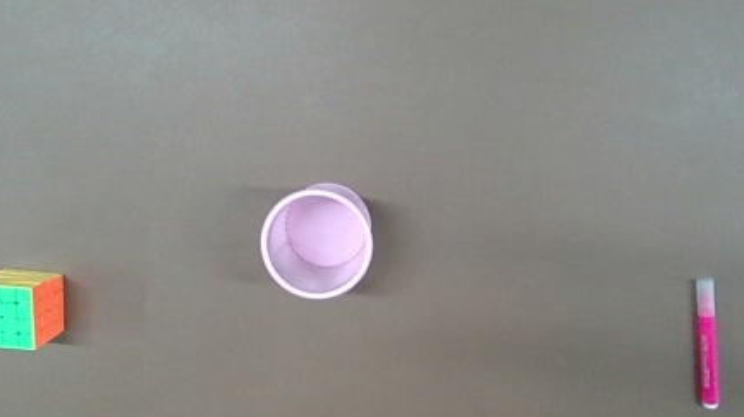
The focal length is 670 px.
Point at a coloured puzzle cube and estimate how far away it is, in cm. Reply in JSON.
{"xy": [14, 304], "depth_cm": 59.8}
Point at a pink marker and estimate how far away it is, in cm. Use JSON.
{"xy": [707, 290], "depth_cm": 63.0}
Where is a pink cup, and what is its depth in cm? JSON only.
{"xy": [317, 232], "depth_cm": 62.7}
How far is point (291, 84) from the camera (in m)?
0.604
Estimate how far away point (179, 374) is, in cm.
67.2
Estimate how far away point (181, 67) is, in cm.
60.4
